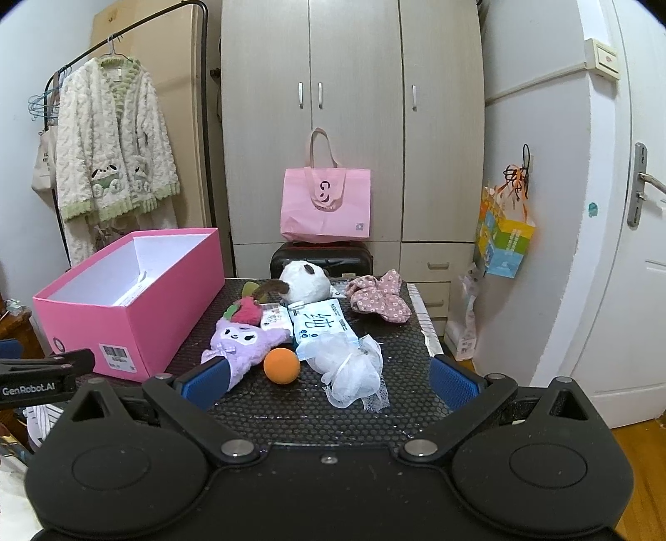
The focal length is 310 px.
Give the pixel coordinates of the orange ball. x=282, y=365
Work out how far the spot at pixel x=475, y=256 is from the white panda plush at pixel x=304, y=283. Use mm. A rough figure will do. 1057 mm.
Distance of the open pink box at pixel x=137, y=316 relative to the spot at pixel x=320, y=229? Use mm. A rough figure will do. 822 mm.
